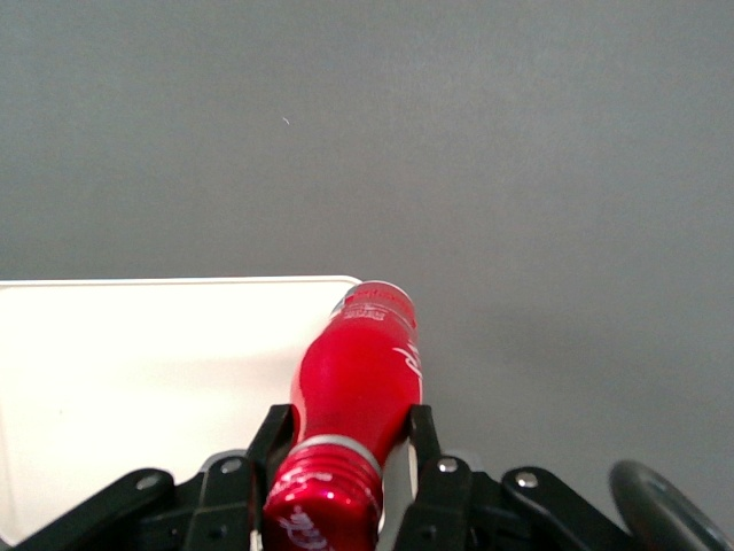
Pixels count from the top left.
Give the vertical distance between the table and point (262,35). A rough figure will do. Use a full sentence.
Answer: Relative to the table, the height of point (262,35) is 0 centimetres.
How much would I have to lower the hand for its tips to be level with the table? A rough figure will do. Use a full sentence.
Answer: The fingertips are 25 centimetres off the table.
